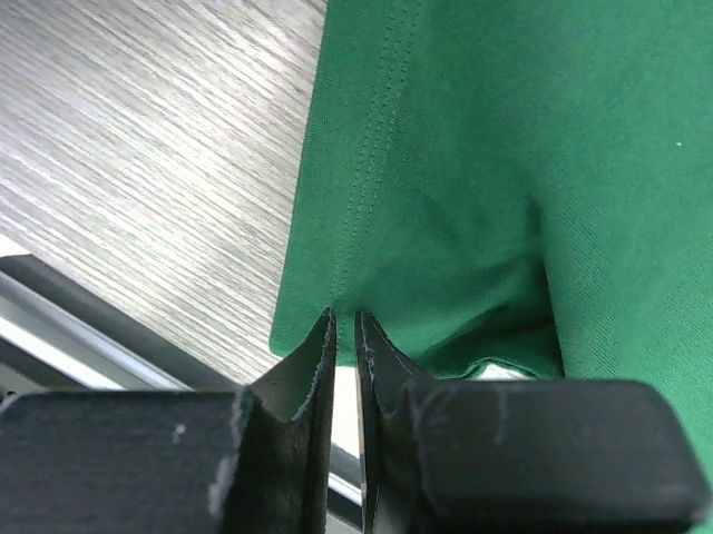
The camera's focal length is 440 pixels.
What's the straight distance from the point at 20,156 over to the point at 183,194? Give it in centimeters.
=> 5.8 centimeters.
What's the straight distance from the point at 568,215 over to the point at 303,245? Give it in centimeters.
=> 8.0 centimeters.
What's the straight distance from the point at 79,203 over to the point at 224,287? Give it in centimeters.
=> 5.7 centimeters.
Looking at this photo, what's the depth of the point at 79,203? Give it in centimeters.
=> 15.1 centimeters.
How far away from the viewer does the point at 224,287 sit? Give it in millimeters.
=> 158 millimeters.
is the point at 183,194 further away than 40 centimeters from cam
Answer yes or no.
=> No.
